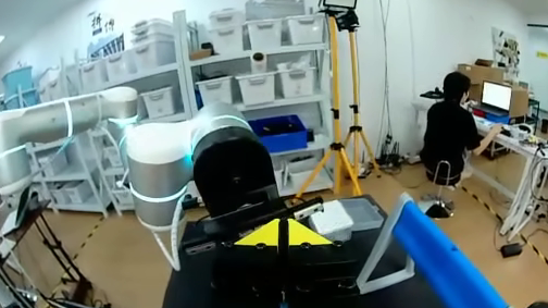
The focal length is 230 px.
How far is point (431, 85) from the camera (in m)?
2.495
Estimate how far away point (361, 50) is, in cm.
225.8
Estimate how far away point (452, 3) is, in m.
2.174
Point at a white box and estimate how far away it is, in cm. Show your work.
Pixel: (257, 86)
Edges: (242, 90), (274, 87)
Apparent size = √((274 - 242)² + (90 - 87)²) = 32 px
True size ≈ 24.5 cm
Distance = focal length × true size / apparent size = 230 × 24.5 / 32 = 176.1 cm
